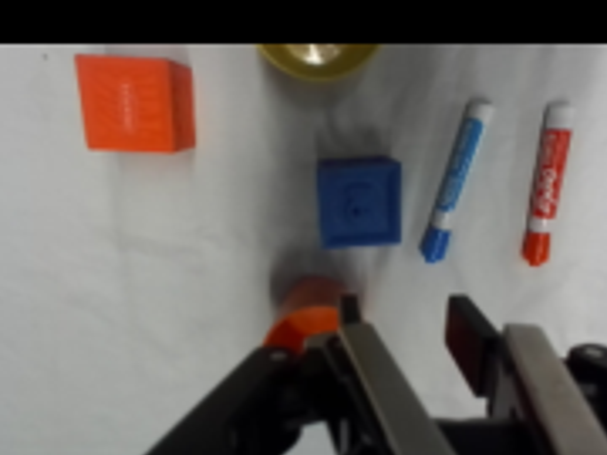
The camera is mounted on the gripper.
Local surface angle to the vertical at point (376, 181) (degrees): 86
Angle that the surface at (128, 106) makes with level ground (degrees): 2
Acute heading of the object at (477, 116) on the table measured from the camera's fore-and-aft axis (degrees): 9
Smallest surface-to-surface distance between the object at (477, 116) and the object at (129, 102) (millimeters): 189
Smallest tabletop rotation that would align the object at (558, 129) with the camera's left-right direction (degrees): 89
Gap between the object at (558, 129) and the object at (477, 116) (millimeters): 43
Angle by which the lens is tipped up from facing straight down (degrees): 13
